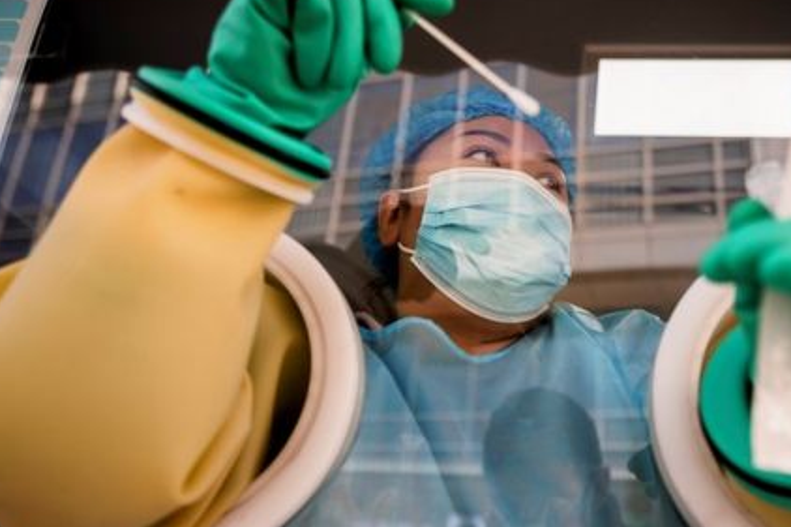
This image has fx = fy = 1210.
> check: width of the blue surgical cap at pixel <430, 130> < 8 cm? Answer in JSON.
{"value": false}
